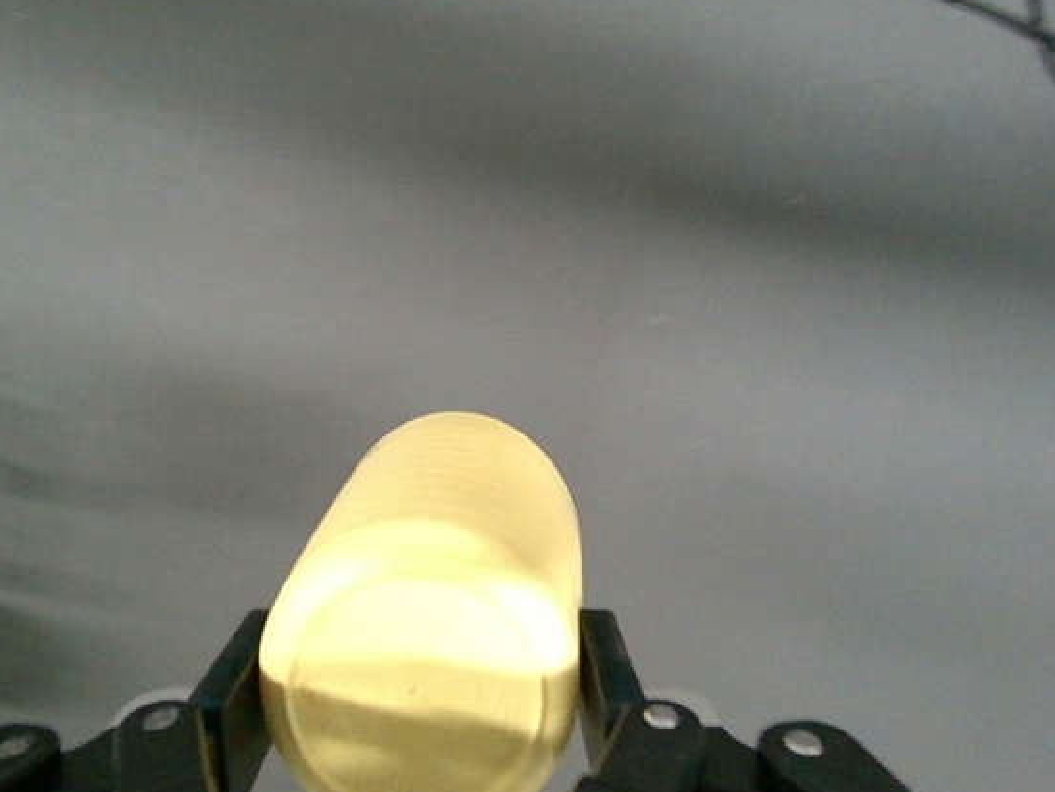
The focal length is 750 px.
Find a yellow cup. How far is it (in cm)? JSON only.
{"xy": [417, 654], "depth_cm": 13.0}
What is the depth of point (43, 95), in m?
0.444
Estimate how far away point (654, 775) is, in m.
0.099
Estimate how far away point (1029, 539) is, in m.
0.471
